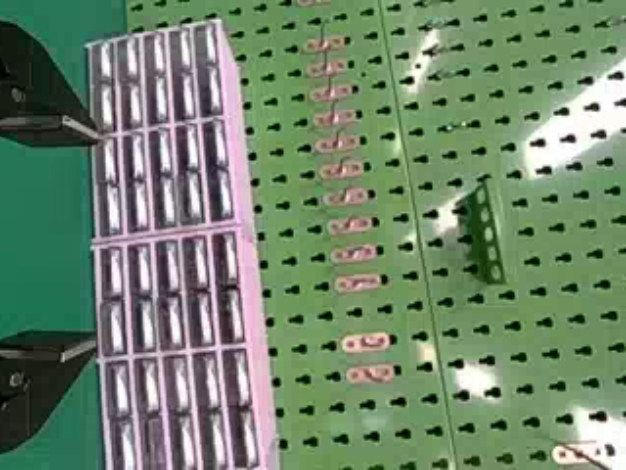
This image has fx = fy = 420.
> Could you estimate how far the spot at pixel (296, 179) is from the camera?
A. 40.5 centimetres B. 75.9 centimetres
B
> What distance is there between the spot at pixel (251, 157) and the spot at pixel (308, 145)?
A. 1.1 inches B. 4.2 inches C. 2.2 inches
B
